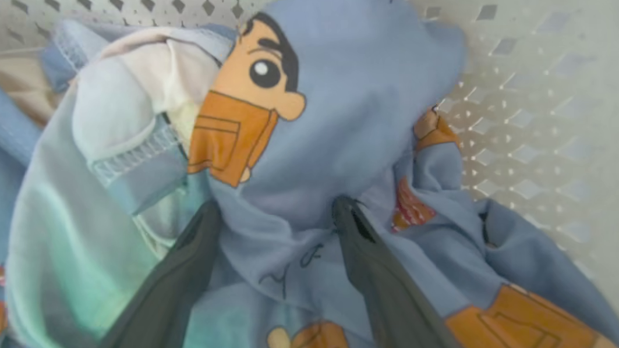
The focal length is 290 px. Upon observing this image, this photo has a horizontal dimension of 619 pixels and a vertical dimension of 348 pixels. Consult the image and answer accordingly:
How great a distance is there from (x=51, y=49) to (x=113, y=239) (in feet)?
0.241

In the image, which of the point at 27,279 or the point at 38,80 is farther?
the point at 38,80

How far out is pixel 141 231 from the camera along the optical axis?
0.083 m

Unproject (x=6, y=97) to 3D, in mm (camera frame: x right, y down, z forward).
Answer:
(-101, -25, 83)

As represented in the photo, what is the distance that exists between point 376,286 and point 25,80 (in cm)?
13.5

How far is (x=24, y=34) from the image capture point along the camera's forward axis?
0.302 ft

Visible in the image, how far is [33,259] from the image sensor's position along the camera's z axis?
7.1cm

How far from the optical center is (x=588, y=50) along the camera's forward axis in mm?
70

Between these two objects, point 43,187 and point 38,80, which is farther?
point 38,80

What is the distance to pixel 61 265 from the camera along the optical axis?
0.073 m

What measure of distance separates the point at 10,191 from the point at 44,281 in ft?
0.093

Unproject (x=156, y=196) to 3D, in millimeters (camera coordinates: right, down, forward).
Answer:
(-45, 7, 82)

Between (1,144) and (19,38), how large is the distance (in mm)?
45

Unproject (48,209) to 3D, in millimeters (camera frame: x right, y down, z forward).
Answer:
(-70, 10, 70)

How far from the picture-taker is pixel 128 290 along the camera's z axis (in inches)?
3.20

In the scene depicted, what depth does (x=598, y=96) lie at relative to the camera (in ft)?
0.241

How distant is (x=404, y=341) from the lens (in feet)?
0.217

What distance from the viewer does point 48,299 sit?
0.246 feet

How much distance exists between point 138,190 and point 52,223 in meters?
0.023

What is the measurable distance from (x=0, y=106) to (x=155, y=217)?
0.216 feet
